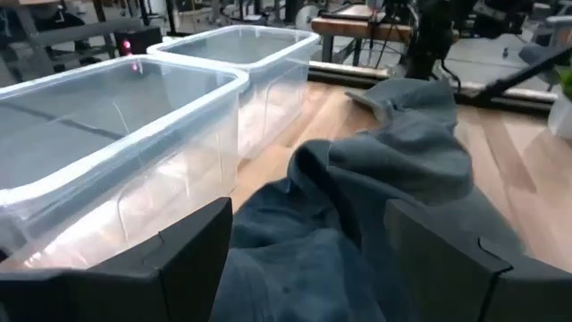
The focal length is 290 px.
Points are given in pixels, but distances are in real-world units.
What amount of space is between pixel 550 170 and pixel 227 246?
55.8 centimetres

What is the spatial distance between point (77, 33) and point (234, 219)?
3.703 metres

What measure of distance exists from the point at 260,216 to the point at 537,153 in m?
0.491

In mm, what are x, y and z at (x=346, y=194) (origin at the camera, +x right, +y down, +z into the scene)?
(58, 31, 289)

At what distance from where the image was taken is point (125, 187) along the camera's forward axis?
23.1 cm

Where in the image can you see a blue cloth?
(357, 224)

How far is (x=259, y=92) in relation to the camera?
15.91 inches

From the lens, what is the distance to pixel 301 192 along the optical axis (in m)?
0.336

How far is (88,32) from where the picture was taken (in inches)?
121.50

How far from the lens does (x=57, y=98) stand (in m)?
0.307

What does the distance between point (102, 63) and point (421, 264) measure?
0.412 m

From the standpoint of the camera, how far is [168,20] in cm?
471.0

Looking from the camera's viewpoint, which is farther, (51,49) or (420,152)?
(51,49)

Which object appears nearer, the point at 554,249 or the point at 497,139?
the point at 554,249

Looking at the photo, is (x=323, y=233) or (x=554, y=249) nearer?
(x=323, y=233)

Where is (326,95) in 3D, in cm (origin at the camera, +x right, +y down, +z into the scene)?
(9.4, -16.5, 70.2)

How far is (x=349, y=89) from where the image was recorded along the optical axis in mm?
736

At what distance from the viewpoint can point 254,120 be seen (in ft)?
1.403
